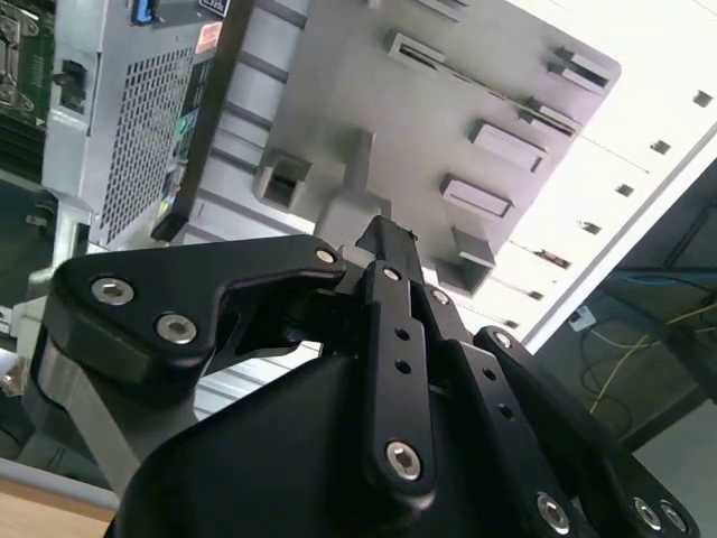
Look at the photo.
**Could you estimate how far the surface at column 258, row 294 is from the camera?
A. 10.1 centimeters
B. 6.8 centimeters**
A. 10.1 centimeters

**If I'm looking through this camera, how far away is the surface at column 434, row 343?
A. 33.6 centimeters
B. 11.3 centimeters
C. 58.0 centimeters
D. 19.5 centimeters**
B. 11.3 centimeters

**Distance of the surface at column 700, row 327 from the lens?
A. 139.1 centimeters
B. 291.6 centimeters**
A. 139.1 centimeters

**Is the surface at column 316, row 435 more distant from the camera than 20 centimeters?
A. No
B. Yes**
A. No

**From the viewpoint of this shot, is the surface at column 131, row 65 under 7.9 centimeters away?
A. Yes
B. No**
B. No

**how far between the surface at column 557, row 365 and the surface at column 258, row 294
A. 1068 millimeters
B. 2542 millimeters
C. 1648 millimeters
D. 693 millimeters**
C. 1648 millimeters

